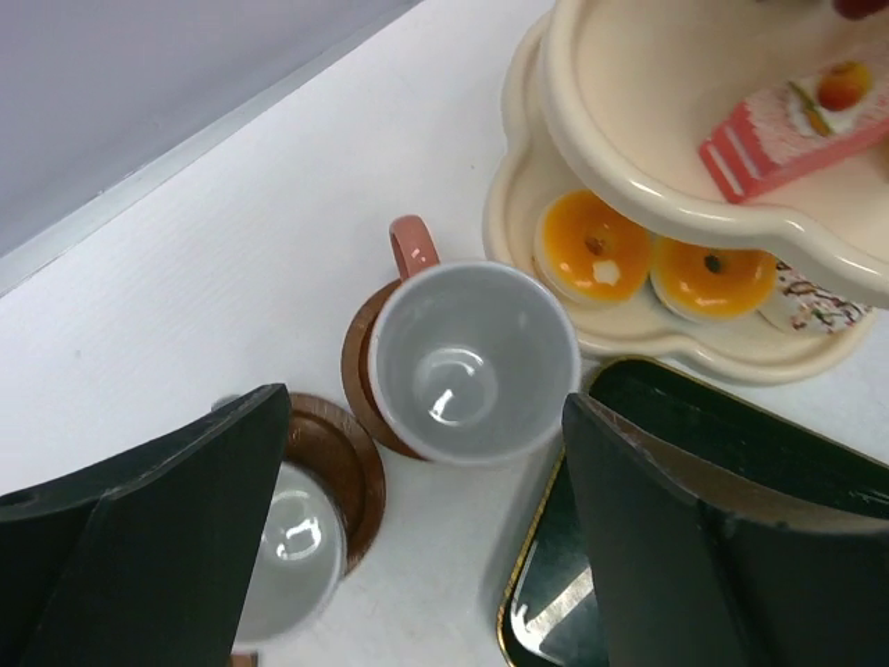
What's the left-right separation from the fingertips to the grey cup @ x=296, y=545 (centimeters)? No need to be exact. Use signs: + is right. -5
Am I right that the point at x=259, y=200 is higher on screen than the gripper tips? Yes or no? Yes
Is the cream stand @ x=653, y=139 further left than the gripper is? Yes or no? No
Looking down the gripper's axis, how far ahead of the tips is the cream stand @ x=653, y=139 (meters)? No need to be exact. 0.11
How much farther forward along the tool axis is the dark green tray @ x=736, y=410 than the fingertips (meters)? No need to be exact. 0.09
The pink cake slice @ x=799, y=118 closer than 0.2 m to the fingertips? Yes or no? Yes
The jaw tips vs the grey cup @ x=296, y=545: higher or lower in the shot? Higher
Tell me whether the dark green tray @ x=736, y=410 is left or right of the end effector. right
